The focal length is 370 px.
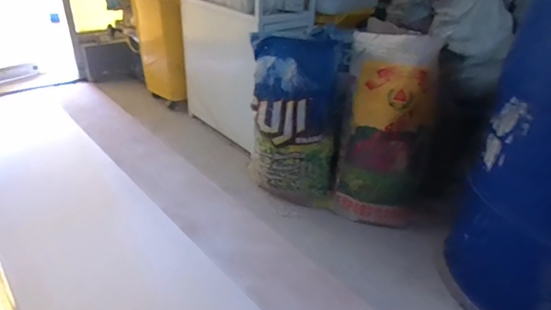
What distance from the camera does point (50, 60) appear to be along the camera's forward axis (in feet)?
6.845

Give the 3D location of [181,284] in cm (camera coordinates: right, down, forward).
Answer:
(-24.4, 33.5, 96.8)

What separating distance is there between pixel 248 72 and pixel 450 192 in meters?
0.791

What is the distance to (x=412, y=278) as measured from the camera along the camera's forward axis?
111.0 centimetres

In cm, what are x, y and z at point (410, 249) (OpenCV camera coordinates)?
(41.6, 29.2, 115.1)

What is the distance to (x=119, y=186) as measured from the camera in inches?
53.61

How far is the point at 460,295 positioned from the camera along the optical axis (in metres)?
1.036

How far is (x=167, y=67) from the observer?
1800mm

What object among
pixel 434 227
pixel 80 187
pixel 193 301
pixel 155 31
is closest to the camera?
pixel 193 301

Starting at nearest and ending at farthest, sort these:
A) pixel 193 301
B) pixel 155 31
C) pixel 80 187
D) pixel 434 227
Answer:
pixel 193 301, pixel 434 227, pixel 80 187, pixel 155 31

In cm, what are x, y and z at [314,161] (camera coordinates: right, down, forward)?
(13.1, 2.3, 124.8)

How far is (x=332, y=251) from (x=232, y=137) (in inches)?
28.32

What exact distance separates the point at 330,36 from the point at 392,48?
232mm

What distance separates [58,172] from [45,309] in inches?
24.22

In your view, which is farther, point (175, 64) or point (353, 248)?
point (175, 64)

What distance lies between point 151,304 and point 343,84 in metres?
0.874

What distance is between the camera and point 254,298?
99.3 centimetres

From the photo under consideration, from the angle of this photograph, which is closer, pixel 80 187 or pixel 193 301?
pixel 193 301

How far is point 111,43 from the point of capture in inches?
80.26

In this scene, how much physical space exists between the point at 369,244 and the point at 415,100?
1.557 ft

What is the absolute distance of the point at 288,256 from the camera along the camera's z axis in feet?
3.667

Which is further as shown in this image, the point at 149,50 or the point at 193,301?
the point at 149,50

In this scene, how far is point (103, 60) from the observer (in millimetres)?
2101
